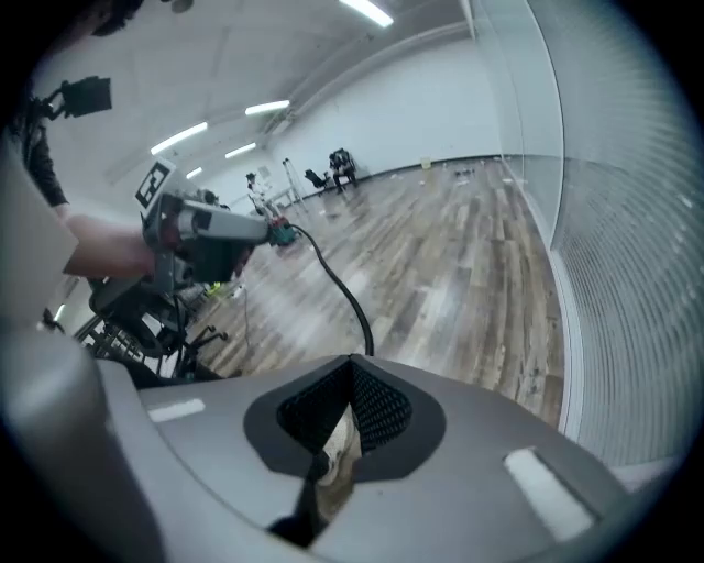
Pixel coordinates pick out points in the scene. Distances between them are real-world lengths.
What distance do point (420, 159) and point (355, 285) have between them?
13.694ft

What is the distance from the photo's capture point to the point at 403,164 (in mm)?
3841

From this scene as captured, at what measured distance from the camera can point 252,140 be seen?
4.419 meters

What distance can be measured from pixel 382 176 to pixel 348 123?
186.0cm

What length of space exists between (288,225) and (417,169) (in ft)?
10.682

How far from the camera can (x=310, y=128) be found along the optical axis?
4323 mm

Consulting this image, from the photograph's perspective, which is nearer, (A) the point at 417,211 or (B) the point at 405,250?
(B) the point at 405,250

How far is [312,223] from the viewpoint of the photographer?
9.625ft

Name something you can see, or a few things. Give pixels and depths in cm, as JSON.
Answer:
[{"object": "hose", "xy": [351, 298], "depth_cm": 105.0}]

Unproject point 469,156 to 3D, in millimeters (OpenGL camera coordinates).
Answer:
(2618, 2708, -2819)

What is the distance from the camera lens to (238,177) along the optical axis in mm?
4874

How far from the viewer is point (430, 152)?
324.9 cm

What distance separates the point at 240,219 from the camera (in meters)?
0.150

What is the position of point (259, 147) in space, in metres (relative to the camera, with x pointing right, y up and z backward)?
(-3.594, 4.991, -5.008)

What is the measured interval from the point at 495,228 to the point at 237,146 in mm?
7262

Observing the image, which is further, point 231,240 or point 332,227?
point 332,227

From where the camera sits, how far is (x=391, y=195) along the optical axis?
2521mm

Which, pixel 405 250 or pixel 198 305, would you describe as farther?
pixel 198 305
